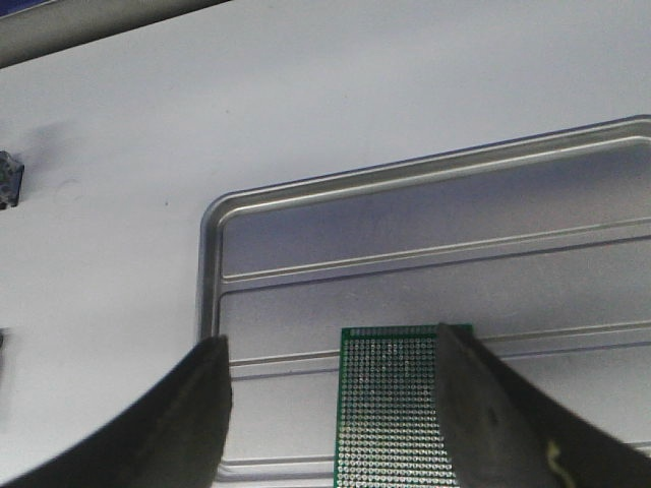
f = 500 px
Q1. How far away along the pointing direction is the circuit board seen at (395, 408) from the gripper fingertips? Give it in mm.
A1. Around 75 mm forward.

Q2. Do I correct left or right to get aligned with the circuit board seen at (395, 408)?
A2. Right, no doubt.

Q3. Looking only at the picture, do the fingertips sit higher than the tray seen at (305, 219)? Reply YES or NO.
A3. NO.

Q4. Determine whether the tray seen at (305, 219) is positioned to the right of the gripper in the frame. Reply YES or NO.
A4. NO.

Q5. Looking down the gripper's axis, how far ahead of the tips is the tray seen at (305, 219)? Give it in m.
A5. Roughly 0.150 m ahead of the tips.

